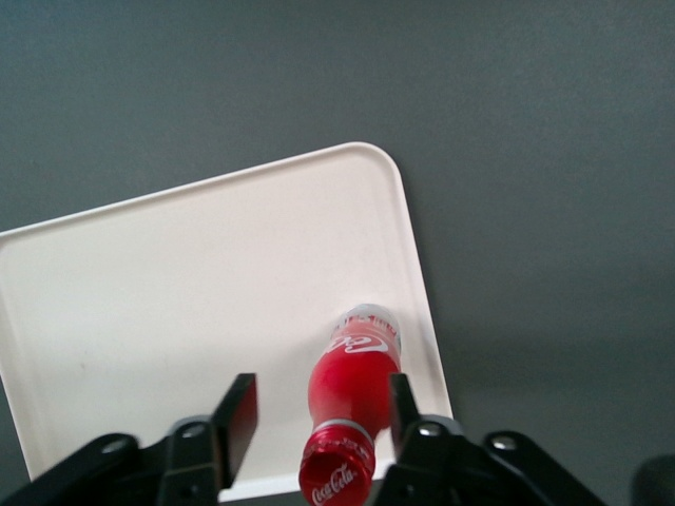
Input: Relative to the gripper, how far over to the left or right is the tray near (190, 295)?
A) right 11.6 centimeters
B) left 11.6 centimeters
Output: B)
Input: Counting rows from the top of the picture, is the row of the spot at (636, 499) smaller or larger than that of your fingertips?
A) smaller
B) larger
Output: B)
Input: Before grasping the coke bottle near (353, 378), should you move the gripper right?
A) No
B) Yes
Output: B)
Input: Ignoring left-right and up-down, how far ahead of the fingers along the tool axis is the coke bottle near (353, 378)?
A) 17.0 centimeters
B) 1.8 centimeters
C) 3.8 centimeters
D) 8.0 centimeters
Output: C)
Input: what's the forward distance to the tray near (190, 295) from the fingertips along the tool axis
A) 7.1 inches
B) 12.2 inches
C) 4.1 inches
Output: A)
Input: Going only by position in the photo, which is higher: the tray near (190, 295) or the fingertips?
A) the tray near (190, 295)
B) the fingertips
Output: A)
